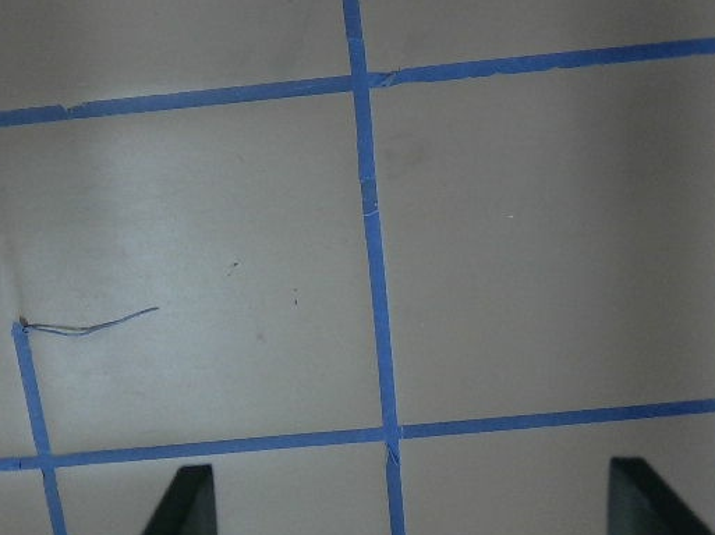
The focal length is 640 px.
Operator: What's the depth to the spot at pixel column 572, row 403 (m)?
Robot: 0.452 metres
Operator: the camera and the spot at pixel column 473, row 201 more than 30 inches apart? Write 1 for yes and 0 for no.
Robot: 0
